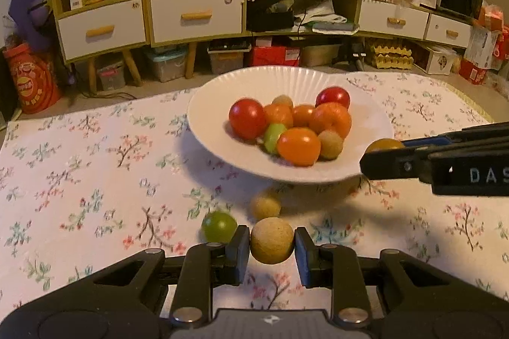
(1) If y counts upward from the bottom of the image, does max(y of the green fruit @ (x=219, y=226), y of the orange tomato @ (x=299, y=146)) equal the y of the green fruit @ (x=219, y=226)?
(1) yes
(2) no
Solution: 2
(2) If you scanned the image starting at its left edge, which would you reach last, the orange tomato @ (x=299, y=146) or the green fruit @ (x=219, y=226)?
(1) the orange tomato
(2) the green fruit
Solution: 1
